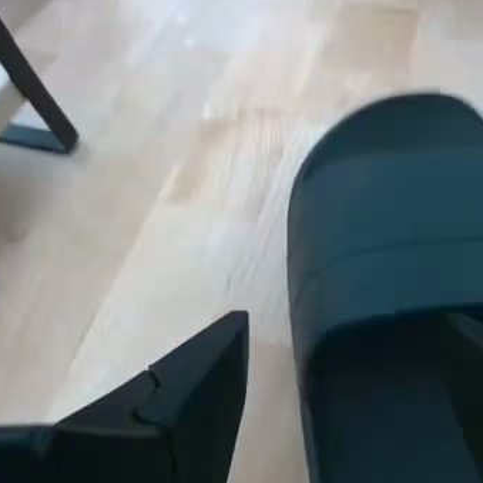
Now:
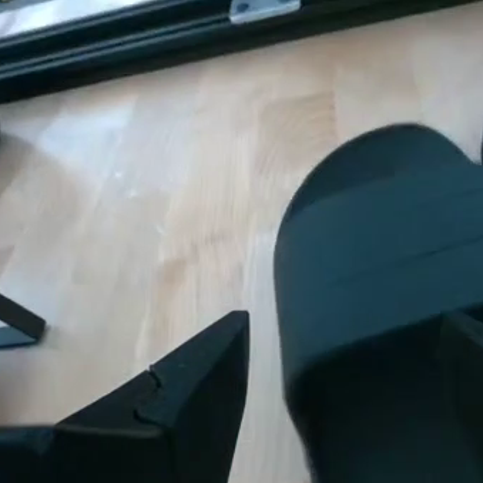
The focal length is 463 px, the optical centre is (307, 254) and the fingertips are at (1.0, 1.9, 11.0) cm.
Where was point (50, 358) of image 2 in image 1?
[77, 172]
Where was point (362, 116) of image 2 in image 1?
[442, 47]
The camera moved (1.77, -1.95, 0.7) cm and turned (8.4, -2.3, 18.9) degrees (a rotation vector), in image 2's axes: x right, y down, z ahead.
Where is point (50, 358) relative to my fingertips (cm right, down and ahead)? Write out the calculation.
Match in image 1: (77, 172)
Lens distortion: small
Without the rotation = (77, 172) rotated by (-8.4, 2.3, -18.9) degrees = (97, 314)
Parallax in x = 97 - 50 = 47 px
Pixels from centre = 97 - 307 = -210 px
Depth = (focal length * move right - pixels from centre * move ahead) / parallax = (463 * 1.77 - (-210) * 0.7) / 47 = (819.51 - (-147)) / 47 = 966.51 / 47 = 20.6 cm
Right of the camera = (x - centre x) * depth / focal length = (50 - 307) * 20.6 / 463 = -11.4 cm
Down from the camera = (y - centre y) * depth / focal length = (358 - 254) * 20.6 / 463 = 4.6 cm
Offset = (right, down, depth) - fingertips = (-11.4, 4.6, 20.6) - (1.0, 1.9, 11.0) = (-12.4, 2.7, 9.6) cm
Would closing now pinch that exact spot? no
